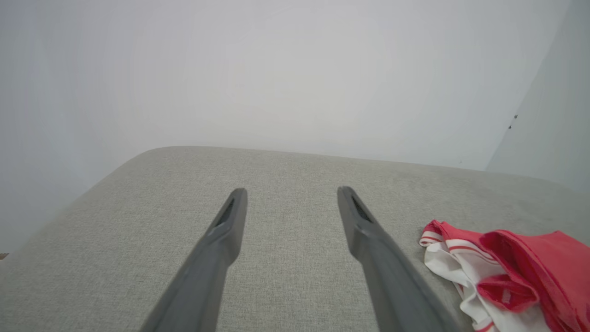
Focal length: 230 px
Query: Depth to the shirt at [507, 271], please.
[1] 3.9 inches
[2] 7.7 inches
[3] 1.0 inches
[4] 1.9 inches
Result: 2
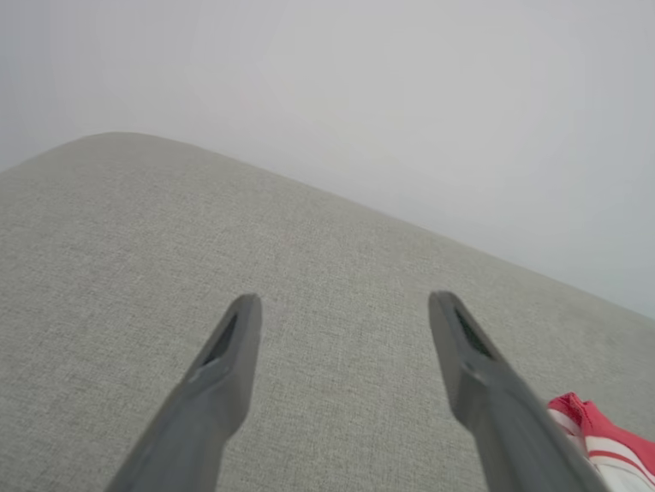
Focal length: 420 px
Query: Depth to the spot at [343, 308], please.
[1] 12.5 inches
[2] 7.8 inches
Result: 1
